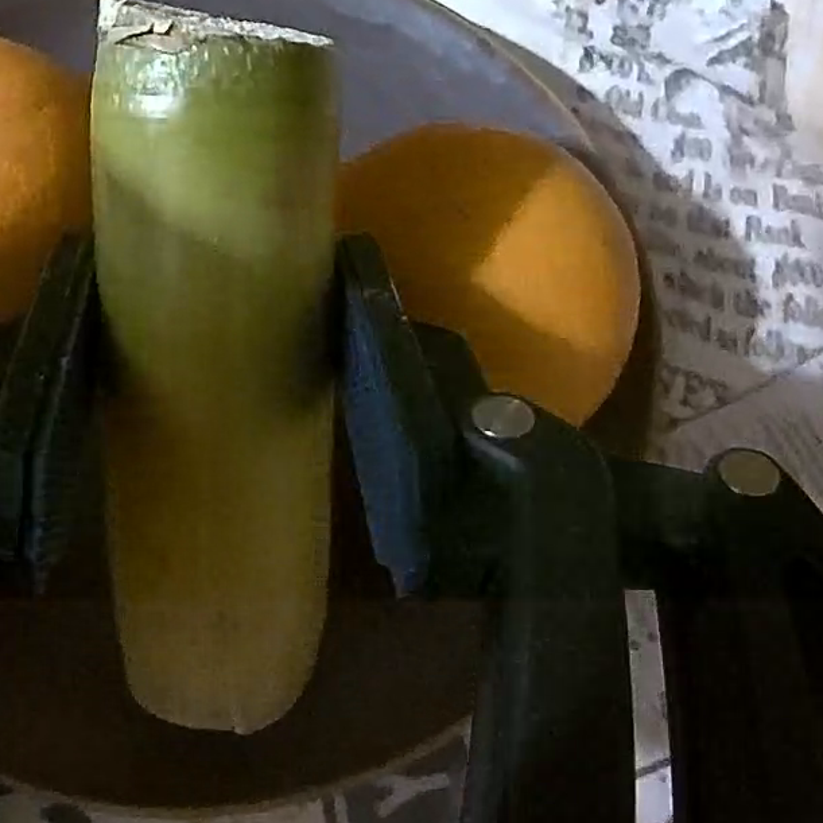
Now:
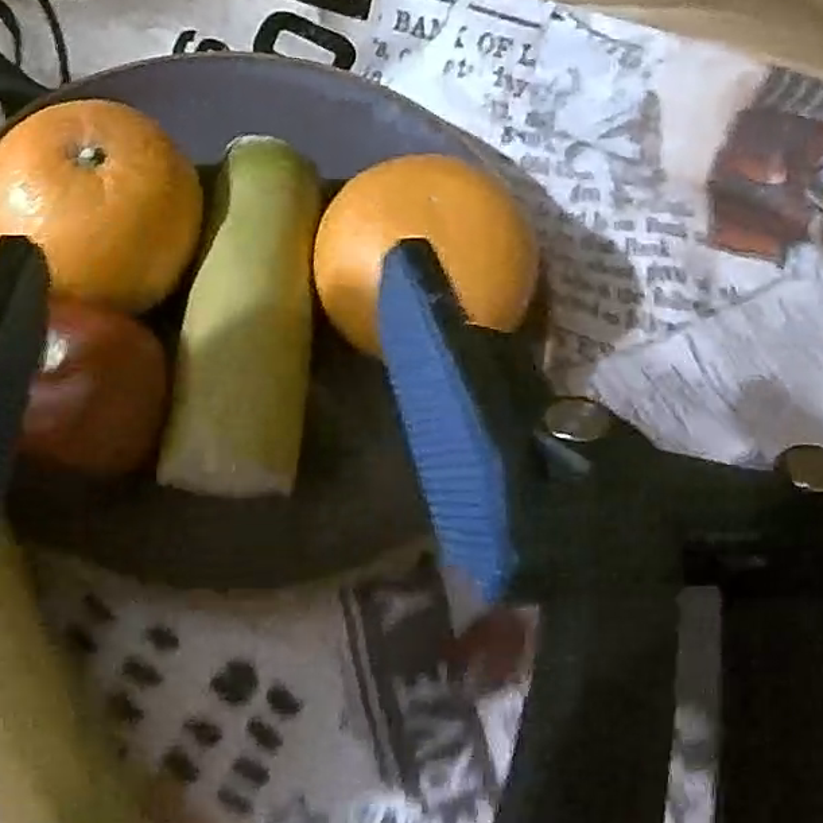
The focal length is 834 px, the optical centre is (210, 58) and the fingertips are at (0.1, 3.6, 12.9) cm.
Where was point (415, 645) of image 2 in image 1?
out of view
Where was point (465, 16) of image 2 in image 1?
out of view
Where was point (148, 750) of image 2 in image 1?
out of view
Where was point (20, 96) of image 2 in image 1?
out of view
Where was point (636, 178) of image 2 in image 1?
[756, 126]
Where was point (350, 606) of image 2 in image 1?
[333, 798]
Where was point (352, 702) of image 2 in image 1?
out of view
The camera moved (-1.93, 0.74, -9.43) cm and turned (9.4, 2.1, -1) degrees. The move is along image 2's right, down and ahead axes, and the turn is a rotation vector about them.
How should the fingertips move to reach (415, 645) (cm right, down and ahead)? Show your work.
In image 1: out of view, so can't triangulate
Depth ≈ 17.0 cm
Right of the camera ≈ 5.3 cm
Down from the camera ≈ 15.1 cm
From the fingertips = (right, down, depth) - fingertips = (5.3, 15.1, 17.0) - (0.1, 3.6, 12.9) = (5.2, 11.5, 4.1) cm
Between the fingers? no
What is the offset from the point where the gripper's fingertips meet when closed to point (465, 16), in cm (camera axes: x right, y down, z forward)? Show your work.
In image 1: out of view, so can't triangulate
Depth ≈ 33.2 cm
Right of the camera ≈ 10.5 cm
Down from the camera ≈ -1.7 cm
From the fingertips = (right, down, depth) - fingertips = (10.5, -1.7, 33.2) - (0.1, 3.6, 12.9) = (10.4, -5.3, 20.3) cm
Between the fingers? no
